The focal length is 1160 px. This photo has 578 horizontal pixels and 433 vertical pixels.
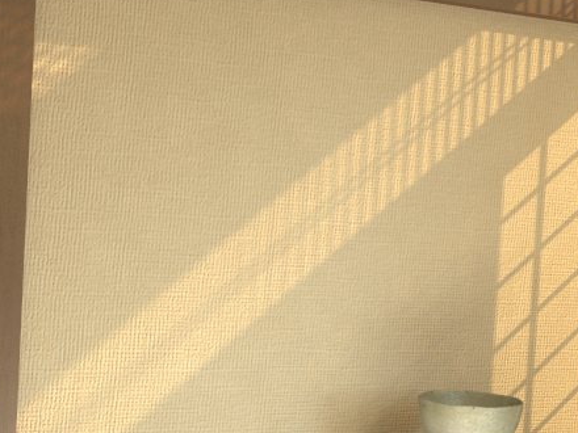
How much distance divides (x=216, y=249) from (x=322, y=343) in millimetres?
523

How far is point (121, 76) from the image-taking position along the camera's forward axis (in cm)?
389

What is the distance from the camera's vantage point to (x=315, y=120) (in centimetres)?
414

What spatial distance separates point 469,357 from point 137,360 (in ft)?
4.20

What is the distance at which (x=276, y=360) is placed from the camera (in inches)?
162

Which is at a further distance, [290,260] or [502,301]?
[502,301]

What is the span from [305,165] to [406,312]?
0.67 metres

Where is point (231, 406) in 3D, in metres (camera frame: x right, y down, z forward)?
(-0.20, 0.66, 4.05)

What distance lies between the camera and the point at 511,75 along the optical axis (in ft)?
14.5

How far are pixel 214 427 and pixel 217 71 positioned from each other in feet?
4.00

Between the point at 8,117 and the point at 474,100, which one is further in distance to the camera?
the point at 474,100

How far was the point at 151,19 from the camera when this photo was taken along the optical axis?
3919mm

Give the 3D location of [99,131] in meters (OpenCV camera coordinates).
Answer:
(-0.61, -0.27, 3.86)

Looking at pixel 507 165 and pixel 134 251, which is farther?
pixel 507 165

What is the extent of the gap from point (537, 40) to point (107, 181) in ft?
5.76

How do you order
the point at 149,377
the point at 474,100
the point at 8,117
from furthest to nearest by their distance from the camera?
the point at 474,100 → the point at 149,377 → the point at 8,117

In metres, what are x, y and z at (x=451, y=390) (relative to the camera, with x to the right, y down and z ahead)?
(0.61, 0.66, 4.36)

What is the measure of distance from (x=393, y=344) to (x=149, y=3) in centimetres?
149

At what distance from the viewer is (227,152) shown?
402cm

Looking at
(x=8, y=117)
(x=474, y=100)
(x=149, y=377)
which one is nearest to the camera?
(x=8, y=117)

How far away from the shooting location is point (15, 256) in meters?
3.70

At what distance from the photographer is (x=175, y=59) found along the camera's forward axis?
3.95m

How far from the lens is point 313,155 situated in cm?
414
